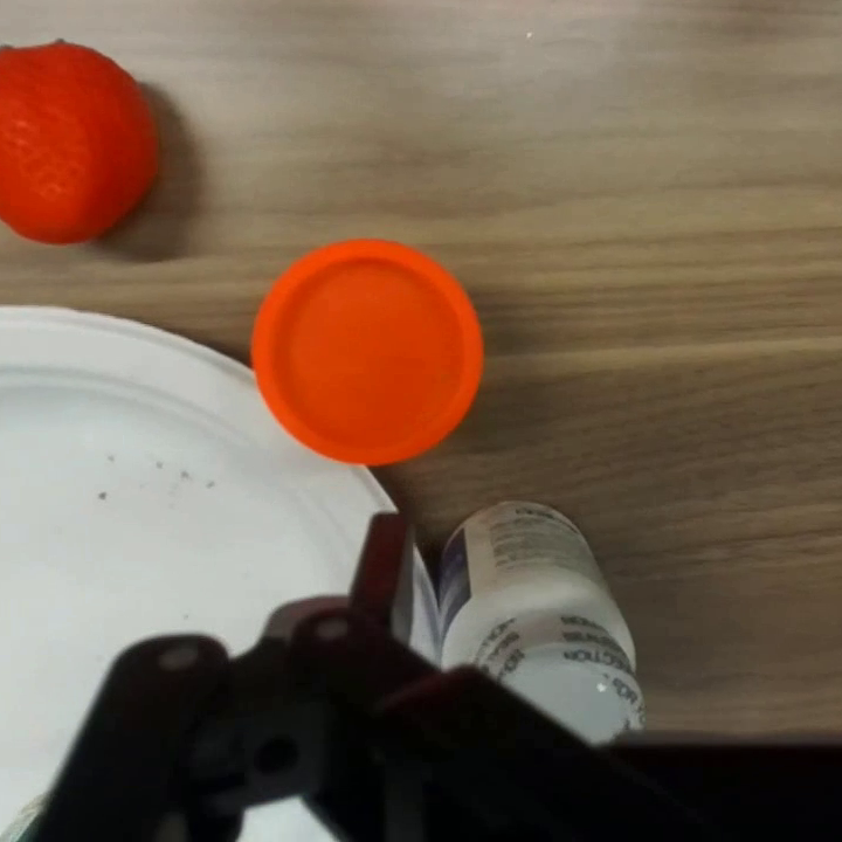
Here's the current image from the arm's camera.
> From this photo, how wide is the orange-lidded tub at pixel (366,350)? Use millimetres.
roughly 50 millimetres
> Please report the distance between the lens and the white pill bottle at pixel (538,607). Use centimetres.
roughly 19.0 centimetres
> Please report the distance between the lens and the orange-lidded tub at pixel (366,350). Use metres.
roughly 0.192 metres
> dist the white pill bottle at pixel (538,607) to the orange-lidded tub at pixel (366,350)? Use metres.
roughly 0.069 metres
